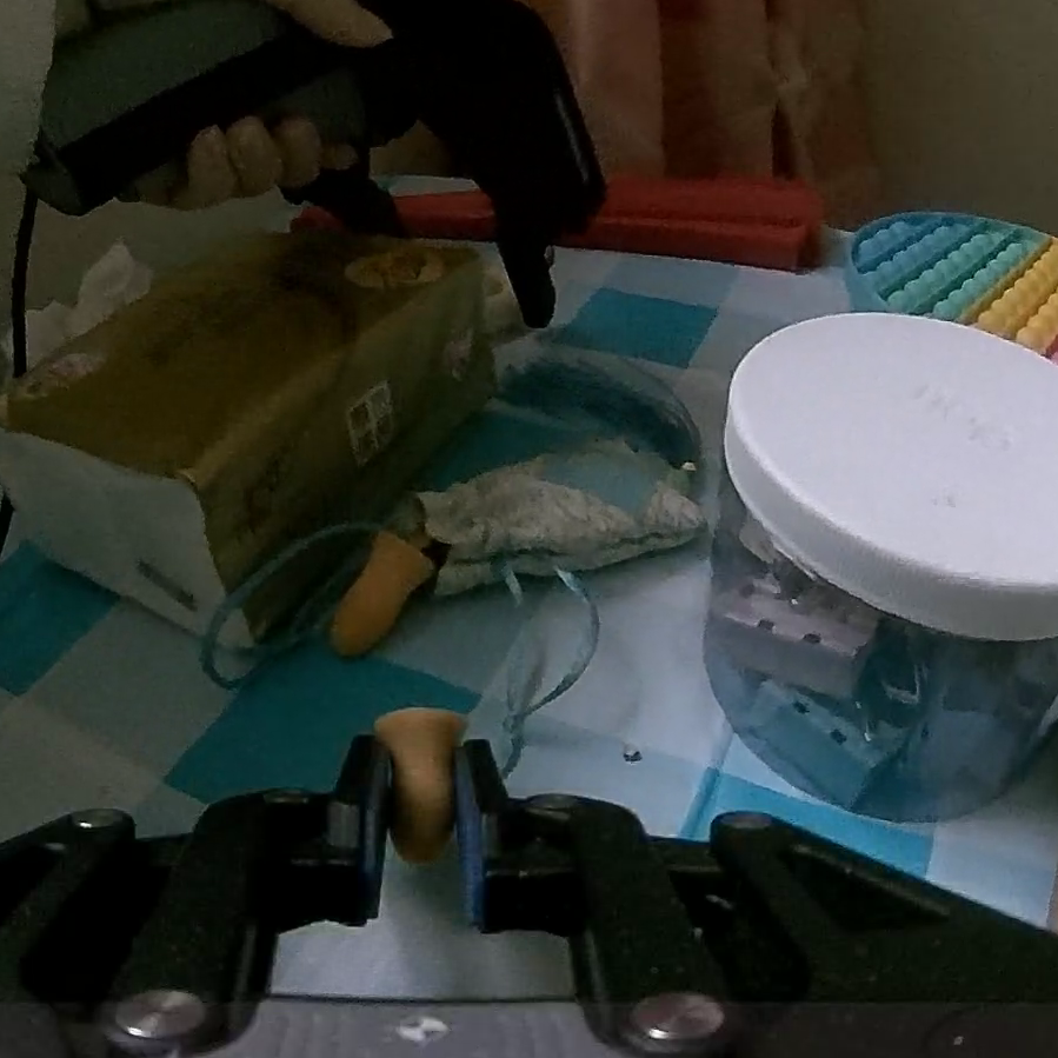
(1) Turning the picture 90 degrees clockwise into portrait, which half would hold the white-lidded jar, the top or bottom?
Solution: bottom
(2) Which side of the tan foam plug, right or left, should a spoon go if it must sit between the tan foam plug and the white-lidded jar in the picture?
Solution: right
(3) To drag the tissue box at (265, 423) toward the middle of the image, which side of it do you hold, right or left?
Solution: right
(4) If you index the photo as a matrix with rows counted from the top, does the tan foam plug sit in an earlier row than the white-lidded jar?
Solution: no
